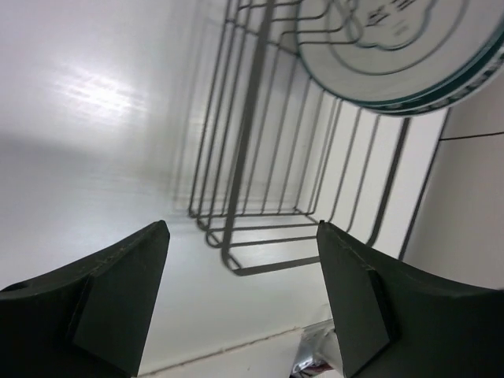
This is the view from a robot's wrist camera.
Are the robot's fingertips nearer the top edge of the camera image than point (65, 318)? Yes.
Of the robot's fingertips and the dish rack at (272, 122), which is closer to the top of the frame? The dish rack at (272, 122).
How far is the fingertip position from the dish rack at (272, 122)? 25.2cm.
